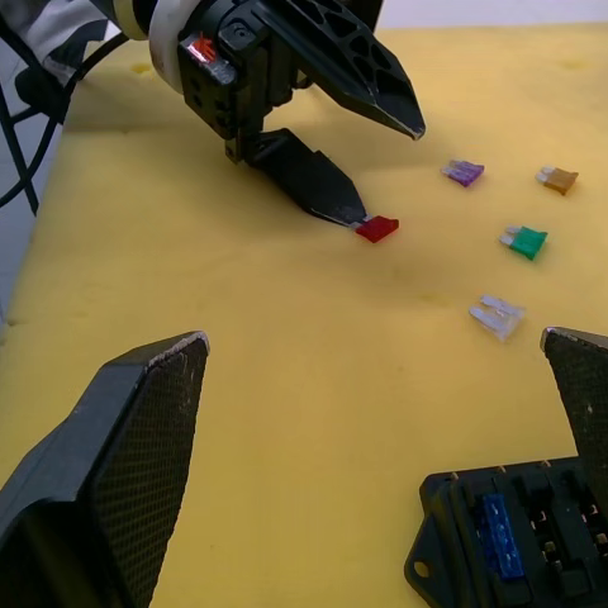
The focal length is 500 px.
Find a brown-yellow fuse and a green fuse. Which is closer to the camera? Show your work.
Brown-yellow fuse: at (552, 177), depth ≈ 26.2 cm
Green fuse: at (522, 240), depth ≈ 23.1 cm
Depths: 23.1 < 26.2
Closer to the camera: green fuse
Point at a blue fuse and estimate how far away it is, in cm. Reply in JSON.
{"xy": [502, 554], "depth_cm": 12.1}
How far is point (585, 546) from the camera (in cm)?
12.5
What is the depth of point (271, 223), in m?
0.231
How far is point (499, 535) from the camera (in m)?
0.124
